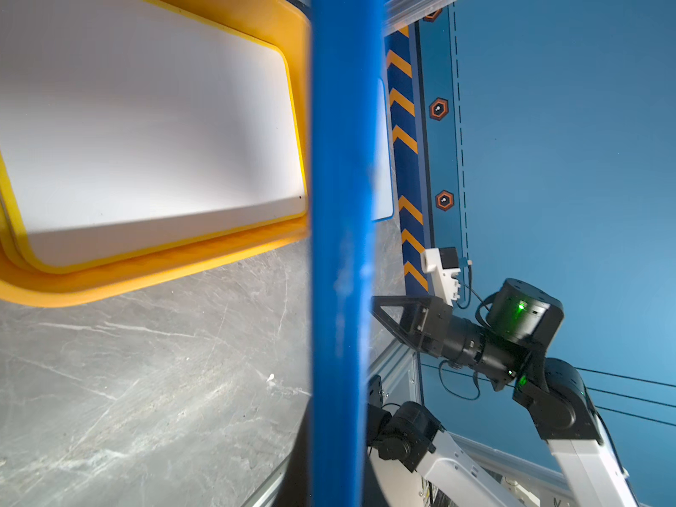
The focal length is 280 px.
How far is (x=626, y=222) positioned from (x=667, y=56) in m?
0.243

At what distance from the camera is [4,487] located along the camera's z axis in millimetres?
196

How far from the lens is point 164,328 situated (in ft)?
0.919

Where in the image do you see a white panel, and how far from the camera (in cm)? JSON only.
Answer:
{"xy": [131, 131], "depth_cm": 24.3}

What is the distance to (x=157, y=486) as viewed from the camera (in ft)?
0.907

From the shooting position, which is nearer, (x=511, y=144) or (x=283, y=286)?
(x=283, y=286)

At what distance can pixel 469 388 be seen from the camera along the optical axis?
743 mm

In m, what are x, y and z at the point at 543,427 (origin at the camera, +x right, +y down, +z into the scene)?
(0.246, 0.196, 0.351)

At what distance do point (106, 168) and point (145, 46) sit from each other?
11.6 cm

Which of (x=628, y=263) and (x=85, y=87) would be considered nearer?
(x=85, y=87)

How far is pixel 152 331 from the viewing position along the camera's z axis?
0.271m

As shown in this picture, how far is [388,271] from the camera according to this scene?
67.5 centimetres

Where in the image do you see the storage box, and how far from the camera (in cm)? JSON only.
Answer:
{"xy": [65, 290], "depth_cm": 17.5}

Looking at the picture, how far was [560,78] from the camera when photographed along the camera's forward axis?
0.521m

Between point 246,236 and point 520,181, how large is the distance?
0.558 m

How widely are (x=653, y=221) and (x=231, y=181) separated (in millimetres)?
681

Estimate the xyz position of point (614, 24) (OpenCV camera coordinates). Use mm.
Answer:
(453, -350, 471)

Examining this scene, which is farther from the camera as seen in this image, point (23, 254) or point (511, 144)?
point (511, 144)

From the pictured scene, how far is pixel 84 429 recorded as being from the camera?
0.759 ft
